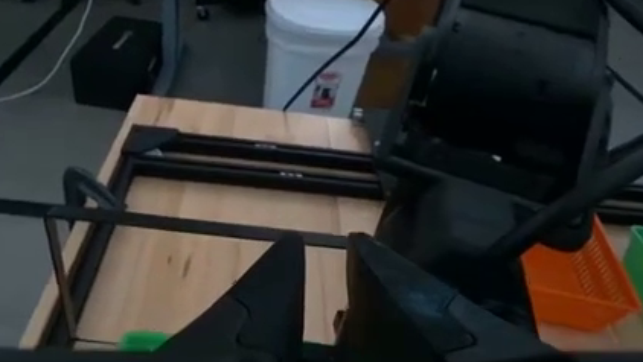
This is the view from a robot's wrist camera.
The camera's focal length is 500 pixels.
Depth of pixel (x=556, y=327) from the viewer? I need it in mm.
516
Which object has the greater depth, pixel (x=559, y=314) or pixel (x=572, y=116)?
pixel (x=559, y=314)
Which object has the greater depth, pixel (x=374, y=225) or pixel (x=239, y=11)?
pixel (x=239, y=11)
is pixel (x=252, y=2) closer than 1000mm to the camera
Nope
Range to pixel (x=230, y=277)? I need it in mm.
488
